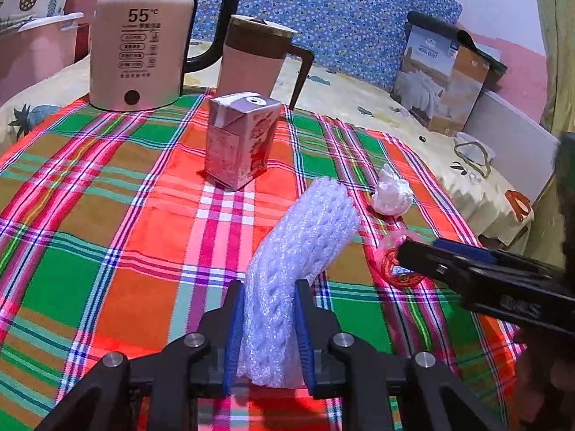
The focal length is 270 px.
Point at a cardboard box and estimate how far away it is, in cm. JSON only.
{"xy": [242, 120], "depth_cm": 18.6}
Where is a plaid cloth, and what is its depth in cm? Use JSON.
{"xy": [95, 242], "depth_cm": 14.9}
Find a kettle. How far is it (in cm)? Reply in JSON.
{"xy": [144, 17], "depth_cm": 22.3}
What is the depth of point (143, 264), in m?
0.15
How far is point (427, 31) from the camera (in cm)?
98.4
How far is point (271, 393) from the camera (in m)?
0.12
